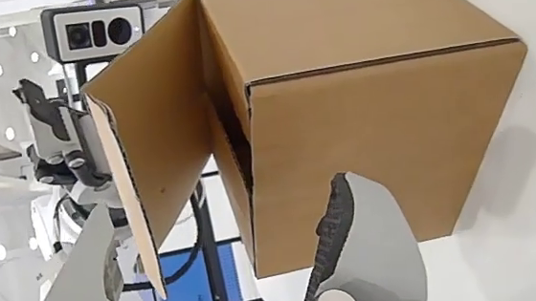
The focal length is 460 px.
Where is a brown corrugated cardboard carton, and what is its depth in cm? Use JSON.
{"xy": [301, 78], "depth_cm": 11.9}
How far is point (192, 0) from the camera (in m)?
0.170
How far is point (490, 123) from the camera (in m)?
0.144
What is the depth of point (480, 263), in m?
0.169
